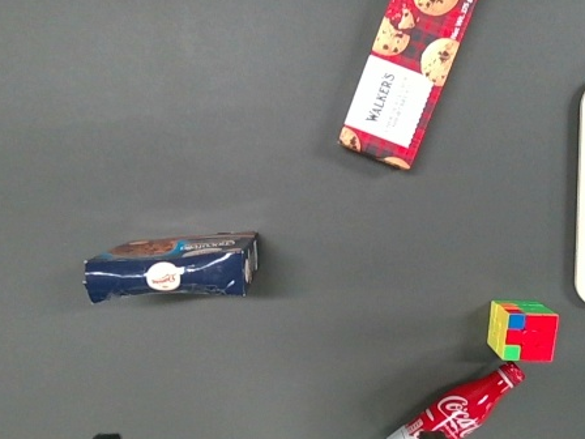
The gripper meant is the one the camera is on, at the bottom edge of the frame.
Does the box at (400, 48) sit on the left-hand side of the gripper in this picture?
No.

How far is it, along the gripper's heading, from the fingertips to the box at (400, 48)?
The box at (400, 48): 35.9 cm.

